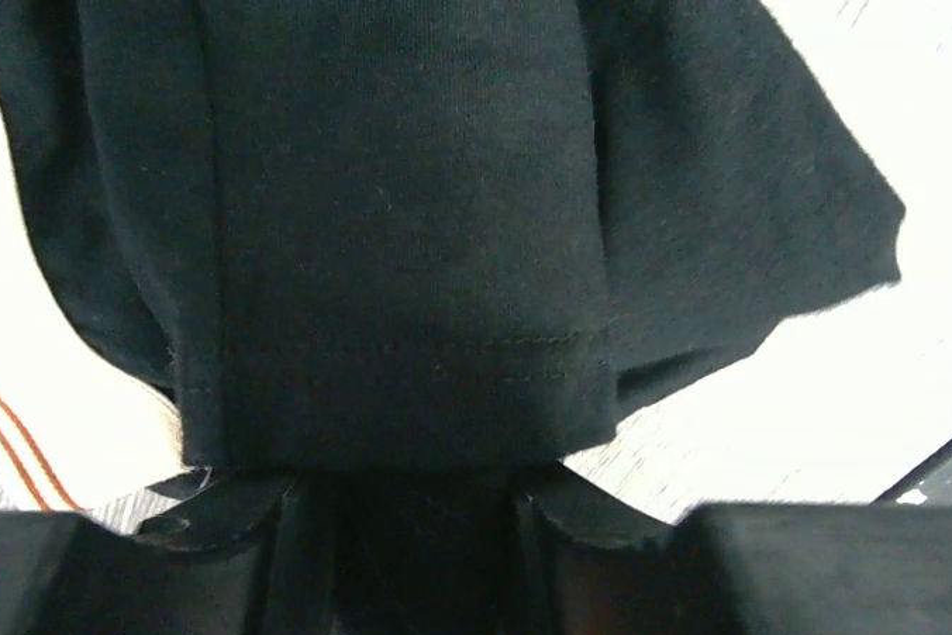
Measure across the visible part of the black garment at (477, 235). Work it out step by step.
Physical size ≈ 18.1 cm
Endpoints: (30, 235), (894, 235)
Apparent size = 894 - 30 = 864 px
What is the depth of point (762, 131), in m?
0.111
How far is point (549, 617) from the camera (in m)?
0.067
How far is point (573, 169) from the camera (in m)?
0.097
